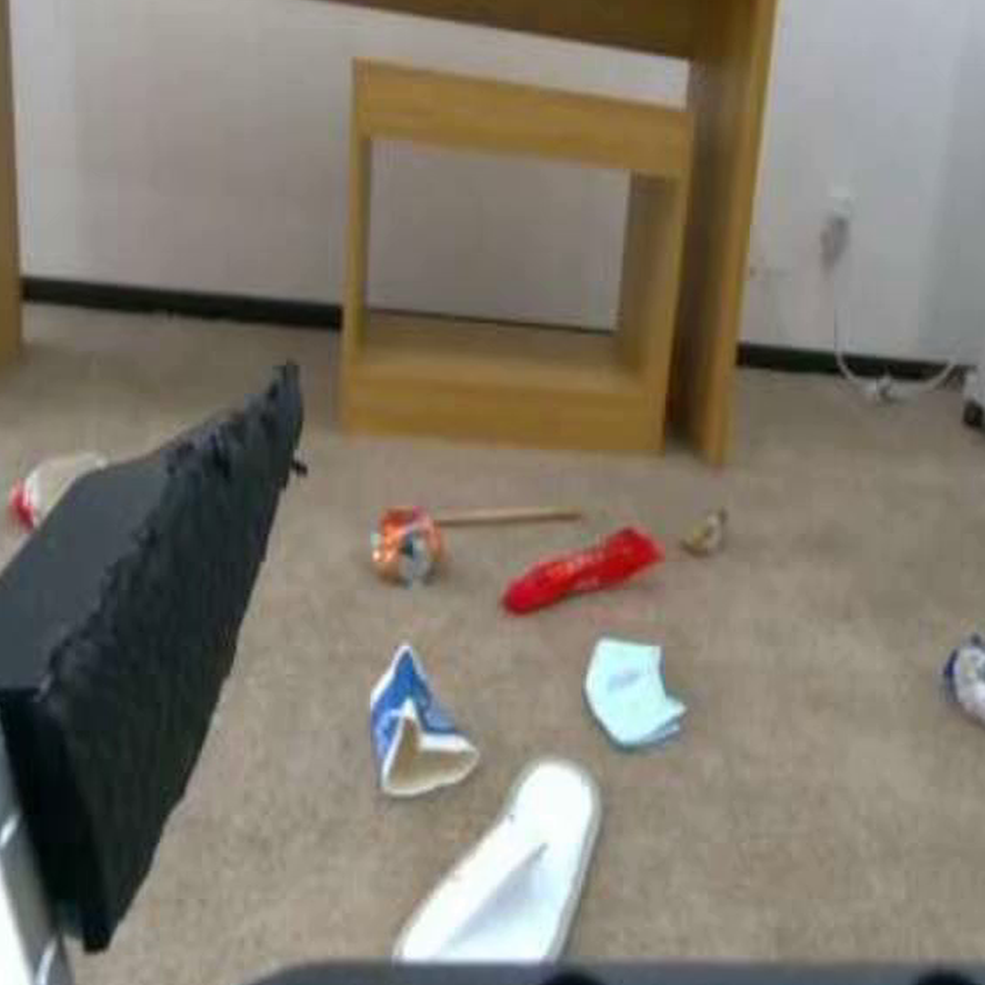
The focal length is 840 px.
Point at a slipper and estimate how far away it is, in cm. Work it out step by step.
Location: (503, 905)
Opposite edges: (470, 849), (567, 924)
Size in the image = √((567 − 470)² + (924 − 849)²) = 123 px
True size ≈ 9.3 cm
Depth = focal length × true size / size in the image = 840 × 9.3 / 123 = 63.5 cm
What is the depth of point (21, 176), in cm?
182.9
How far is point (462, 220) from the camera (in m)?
2.01
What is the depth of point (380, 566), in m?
1.06
